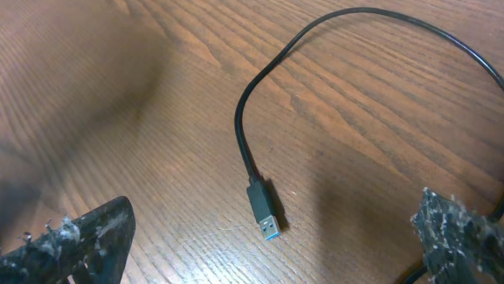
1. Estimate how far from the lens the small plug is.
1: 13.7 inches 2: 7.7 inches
2
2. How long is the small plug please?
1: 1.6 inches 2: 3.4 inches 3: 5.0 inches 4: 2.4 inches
1
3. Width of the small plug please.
0.6 inches
